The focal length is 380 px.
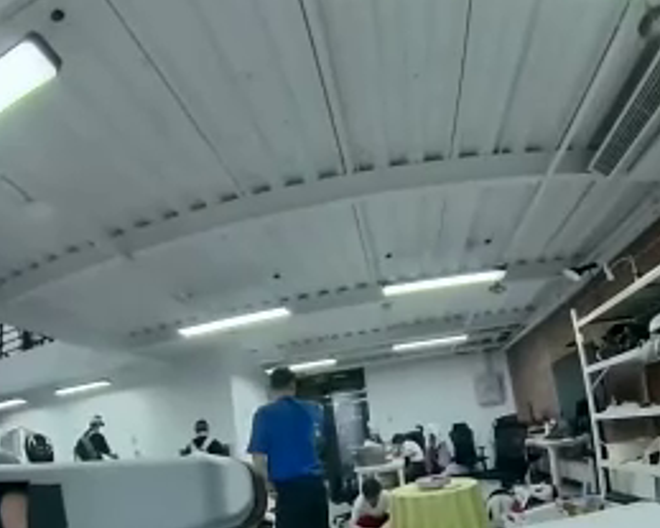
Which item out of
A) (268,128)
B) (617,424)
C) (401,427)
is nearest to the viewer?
(268,128)

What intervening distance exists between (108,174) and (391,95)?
1.83 meters

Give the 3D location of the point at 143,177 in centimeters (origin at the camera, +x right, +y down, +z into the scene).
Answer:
(-123.8, -62.9, 262.1)

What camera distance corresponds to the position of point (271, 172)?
110.09 inches

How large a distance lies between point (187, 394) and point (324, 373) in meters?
1.96

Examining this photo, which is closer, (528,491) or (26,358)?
(528,491)

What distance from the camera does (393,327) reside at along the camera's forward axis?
17.507 ft

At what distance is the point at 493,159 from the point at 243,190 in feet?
5.85

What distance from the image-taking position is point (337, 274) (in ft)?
14.29

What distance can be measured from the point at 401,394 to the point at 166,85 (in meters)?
4.50

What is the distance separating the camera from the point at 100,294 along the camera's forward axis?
3941mm

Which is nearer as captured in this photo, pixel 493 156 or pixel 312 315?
pixel 493 156

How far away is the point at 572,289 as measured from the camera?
14.183 feet

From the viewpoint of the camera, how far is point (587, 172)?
8.422 ft

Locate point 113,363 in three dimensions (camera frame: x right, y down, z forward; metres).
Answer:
(-3.077, 1.215, 5.007)

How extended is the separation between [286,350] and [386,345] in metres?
1.43

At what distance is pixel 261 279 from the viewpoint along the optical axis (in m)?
4.25

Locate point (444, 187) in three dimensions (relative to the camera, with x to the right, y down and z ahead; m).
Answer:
(0.785, -0.559, 2.731)

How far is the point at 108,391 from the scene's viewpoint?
5.07 meters

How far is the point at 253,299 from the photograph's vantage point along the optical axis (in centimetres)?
473.0

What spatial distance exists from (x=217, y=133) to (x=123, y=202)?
3.155 feet

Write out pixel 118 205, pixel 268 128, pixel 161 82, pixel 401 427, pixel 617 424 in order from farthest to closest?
pixel 401 427
pixel 617 424
pixel 118 205
pixel 268 128
pixel 161 82

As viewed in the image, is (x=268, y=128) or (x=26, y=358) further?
(x=26, y=358)
